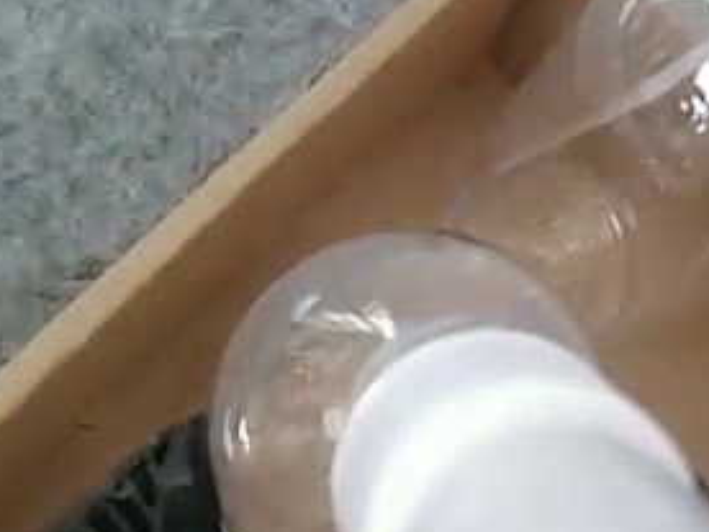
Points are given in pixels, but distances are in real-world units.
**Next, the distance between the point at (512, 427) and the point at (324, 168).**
approximately 158 mm

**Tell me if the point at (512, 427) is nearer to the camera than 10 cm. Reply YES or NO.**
YES

